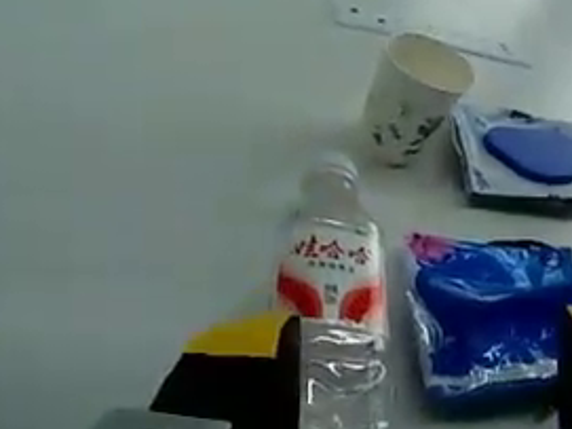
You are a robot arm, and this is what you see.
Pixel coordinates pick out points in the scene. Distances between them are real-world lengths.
distance between point [188, 277] and point [530, 60] ... 21.7 inches
which farther point [530, 60] vs point [188, 277] ... point [530, 60]
camera-to-point [167, 51] distance ... 13.3 inches
Distance (point [245, 91], point [167, 51]) ... 3.0 inches
distance between point [186, 1] and point [191, 96] ... 5.6 inches
farther from camera (point [186, 1] vs point [245, 91]) ... point [186, 1]
point [191, 96] distance to camera ... 12.3 inches
point [459, 121] distance to camera ... 13.6 inches
